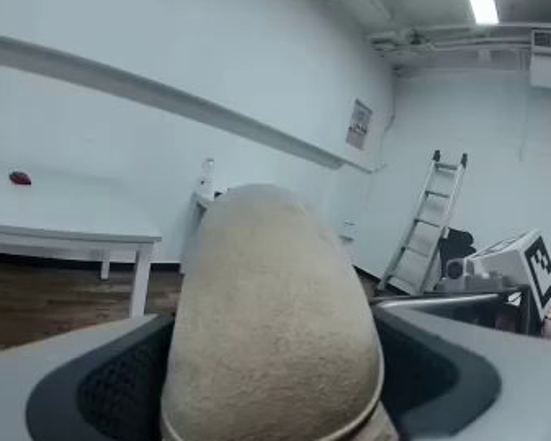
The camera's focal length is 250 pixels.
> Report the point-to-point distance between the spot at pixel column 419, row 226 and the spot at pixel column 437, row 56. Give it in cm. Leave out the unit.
205
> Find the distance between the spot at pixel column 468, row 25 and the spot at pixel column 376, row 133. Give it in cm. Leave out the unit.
162
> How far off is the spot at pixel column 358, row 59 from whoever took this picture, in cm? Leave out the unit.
229
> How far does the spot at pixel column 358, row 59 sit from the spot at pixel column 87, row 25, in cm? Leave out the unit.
250
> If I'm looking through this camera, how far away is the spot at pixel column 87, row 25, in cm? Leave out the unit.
92
